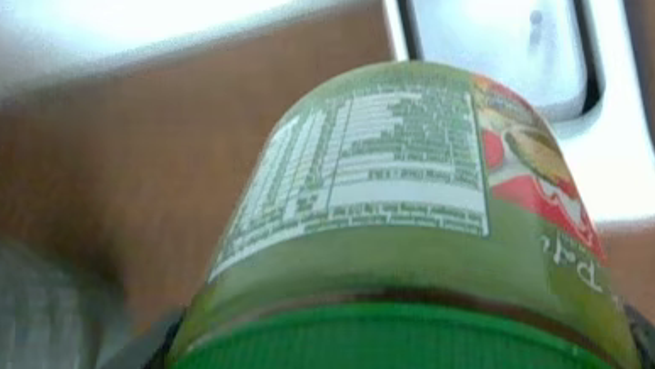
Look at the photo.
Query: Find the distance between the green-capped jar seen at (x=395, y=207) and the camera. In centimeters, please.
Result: 7.4 centimeters, roughly.
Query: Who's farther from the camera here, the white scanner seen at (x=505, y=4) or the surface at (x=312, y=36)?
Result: The surface at (x=312, y=36), I'd say.
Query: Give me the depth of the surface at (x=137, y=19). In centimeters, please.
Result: The camera is 44.0 centimeters from the surface at (x=137, y=19).
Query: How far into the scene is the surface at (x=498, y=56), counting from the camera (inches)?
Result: It's 7.6 inches away.
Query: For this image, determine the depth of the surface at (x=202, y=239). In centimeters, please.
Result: Approximately 42.6 centimeters.
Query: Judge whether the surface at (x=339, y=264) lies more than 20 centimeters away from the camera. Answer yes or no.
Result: No.
